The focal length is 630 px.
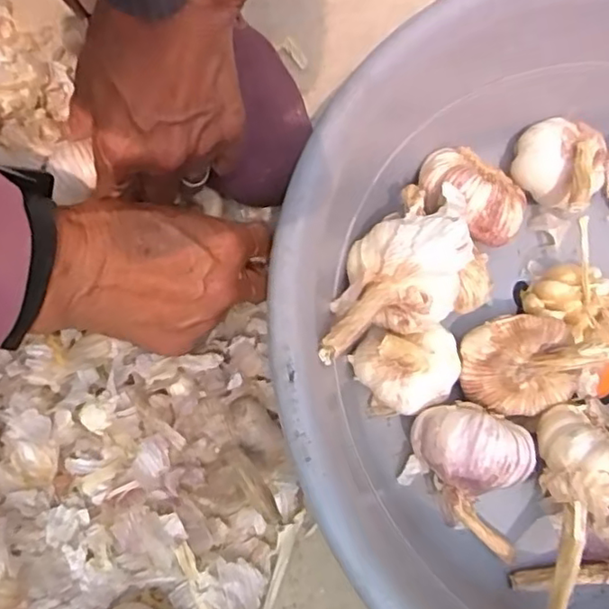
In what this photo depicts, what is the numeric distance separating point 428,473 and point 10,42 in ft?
1.321

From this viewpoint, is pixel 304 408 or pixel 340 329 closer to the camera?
pixel 304 408

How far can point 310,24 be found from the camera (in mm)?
456

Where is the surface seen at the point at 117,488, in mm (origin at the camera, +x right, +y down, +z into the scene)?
(-98, 96, 329)

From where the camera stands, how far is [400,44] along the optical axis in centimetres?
30.9

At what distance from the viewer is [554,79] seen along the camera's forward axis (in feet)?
1.256

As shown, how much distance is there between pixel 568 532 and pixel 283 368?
0.182 metres

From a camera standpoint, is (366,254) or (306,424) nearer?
(306,424)

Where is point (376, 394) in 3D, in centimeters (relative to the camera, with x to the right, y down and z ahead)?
(4.1, 5.1, 35.9)

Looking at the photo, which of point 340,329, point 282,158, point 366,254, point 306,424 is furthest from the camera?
point 282,158

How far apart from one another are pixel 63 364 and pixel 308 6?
1.004 feet

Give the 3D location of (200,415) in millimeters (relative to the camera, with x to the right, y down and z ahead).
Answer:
(-55, 59, 335)

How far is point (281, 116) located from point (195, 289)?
13.5 cm

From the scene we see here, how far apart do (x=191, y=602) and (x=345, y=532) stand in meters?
0.145

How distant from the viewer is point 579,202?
35.5cm

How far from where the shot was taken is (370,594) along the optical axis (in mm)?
236

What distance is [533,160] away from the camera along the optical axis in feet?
1.282

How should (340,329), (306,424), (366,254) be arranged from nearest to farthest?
(306,424)
(340,329)
(366,254)

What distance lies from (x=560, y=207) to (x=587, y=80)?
7.8cm

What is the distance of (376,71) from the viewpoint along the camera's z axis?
303 mm

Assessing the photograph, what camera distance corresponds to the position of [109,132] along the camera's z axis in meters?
0.306

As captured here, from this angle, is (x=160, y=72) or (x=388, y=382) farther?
(x=388, y=382)

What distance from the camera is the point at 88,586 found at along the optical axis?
33.7cm
